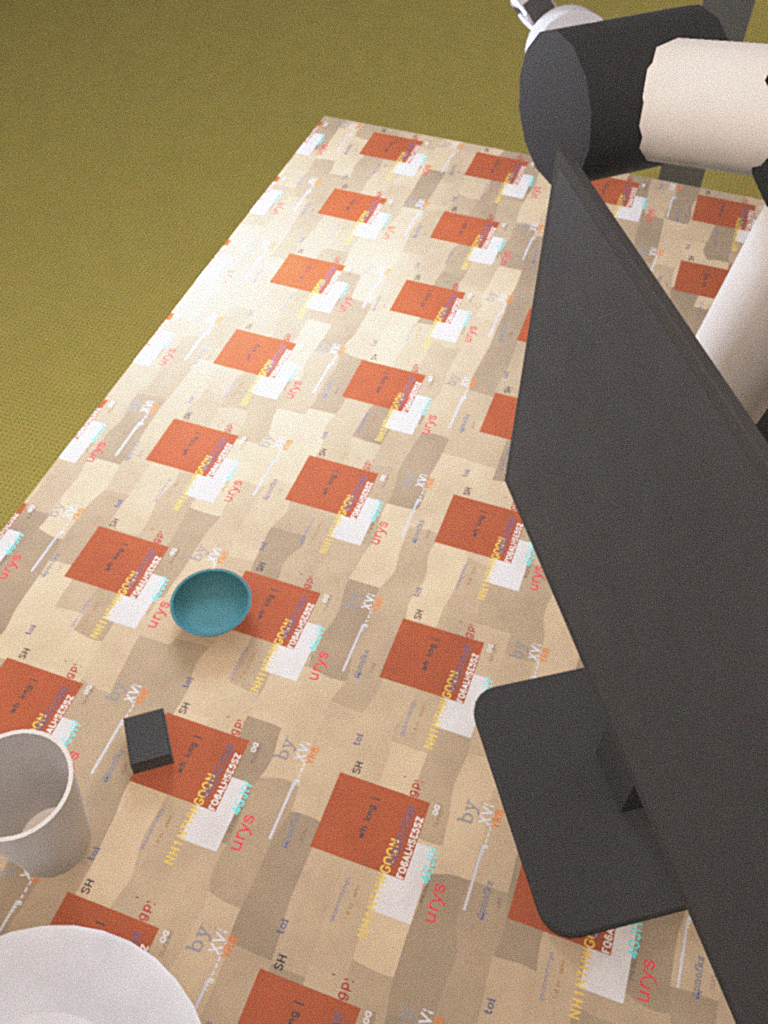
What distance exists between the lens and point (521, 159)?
1.441 m

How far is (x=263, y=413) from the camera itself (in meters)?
1.096

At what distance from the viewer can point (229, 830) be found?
0.789 meters

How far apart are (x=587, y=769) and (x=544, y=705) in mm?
67

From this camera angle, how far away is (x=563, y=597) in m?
0.801

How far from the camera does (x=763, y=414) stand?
0.805 m

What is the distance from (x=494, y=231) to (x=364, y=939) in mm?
943

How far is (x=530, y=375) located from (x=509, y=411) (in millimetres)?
320

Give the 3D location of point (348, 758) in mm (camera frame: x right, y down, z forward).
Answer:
(-31, 214, 830)

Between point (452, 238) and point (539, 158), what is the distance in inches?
24.11

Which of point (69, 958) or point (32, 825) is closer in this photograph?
point (69, 958)

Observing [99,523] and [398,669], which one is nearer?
[398,669]

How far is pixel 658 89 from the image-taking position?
2.071 ft

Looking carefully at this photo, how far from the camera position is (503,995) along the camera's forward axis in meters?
0.712

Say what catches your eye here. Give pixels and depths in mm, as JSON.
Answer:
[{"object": "bowl", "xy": [210, 602], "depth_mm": 927}, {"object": "block", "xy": [148, 741], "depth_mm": 820}]

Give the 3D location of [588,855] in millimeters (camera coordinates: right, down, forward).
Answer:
(164, 276, 768)

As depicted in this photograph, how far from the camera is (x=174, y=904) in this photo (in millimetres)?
752

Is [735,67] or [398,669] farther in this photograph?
[398,669]
